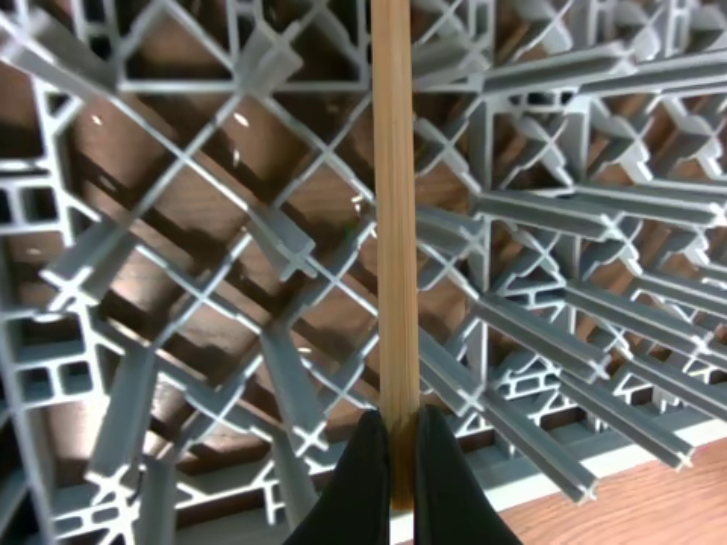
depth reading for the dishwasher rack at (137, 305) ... 209 mm.
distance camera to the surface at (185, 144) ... 196 mm.
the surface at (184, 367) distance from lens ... 222 mm.
